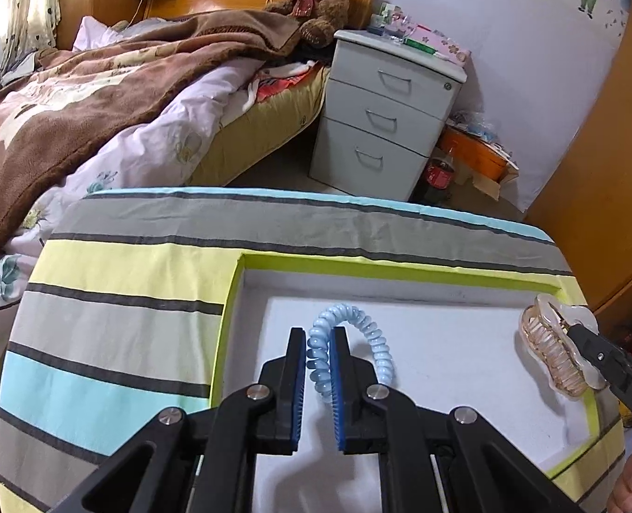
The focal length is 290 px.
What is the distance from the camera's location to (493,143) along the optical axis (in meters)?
0.978

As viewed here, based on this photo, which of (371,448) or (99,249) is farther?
(99,249)

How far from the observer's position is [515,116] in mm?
917

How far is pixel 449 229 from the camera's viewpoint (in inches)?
10.05

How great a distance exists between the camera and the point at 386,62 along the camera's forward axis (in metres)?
0.667

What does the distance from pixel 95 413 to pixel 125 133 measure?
0.415 meters

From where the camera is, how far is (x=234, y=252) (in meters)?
0.192

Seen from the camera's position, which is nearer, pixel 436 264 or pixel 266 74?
pixel 436 264

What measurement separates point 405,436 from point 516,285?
194 millimetres

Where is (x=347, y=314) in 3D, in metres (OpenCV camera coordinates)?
(0.015, 0.028, 0.137)

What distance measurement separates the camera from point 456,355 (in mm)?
171

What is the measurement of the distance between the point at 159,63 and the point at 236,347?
0.812 m

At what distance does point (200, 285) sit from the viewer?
0.172 m

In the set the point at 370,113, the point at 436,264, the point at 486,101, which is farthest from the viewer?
the point at 486,101

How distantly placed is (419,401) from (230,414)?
12.8cm

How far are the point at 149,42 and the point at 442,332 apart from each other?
1.170 metres

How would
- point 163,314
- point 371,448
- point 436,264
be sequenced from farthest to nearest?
point 436,264, point 163,314, point 371,448

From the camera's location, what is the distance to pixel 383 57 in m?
0.657

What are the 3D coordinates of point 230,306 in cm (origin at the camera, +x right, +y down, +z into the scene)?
(-4.3, 2.5, 14.0)

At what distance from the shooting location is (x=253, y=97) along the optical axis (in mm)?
618

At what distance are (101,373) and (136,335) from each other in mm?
34

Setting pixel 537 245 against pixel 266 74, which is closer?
pixel 537 245

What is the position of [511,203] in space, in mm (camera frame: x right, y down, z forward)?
(987, -274, 1184)
